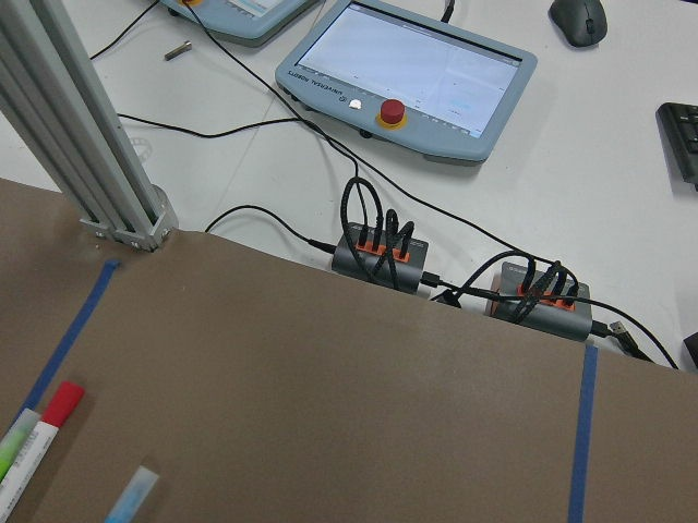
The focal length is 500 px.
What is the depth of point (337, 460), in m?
0.364
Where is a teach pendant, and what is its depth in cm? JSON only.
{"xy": [409, 77], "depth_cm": 66.1}
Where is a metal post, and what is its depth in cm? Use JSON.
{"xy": [75, 142], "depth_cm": 32.6}
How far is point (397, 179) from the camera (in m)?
0.622
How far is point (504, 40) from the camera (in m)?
0.753
